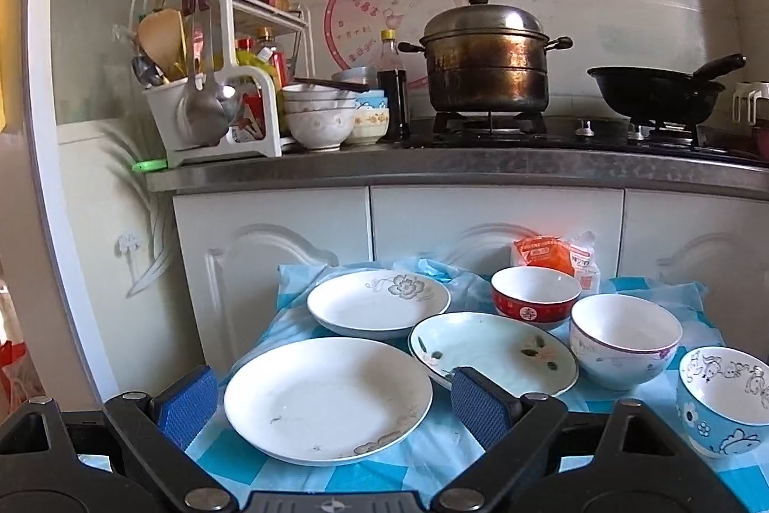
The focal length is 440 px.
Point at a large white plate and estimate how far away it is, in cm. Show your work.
Position in the image: (328, 401)
Edge pixels: (225, 413), (432, 390)
Size in pixels = sqrt((432 - 225)^2 + (413 - 390)^2) = 208 px
Actual size ≈ 16.4 cm
Distance from the camera = focal length * actual size / size in pixels = 440 * 16.4 / 208 = 34.7 cm
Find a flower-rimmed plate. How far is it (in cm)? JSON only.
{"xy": [379, 302], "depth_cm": 53.3}
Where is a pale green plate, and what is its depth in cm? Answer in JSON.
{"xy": [493, 349], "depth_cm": 41.8}
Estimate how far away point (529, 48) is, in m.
0.629
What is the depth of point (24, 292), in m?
0.609
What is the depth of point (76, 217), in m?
0.639
